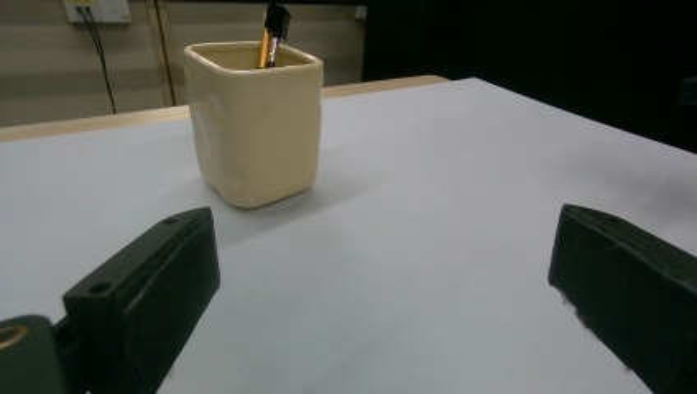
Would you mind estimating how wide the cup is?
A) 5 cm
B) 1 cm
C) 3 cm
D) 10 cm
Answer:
D
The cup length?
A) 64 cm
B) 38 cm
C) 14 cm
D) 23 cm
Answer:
C
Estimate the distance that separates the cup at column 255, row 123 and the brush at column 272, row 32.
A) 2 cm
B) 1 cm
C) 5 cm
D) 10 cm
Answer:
D
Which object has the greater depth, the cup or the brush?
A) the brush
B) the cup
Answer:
A
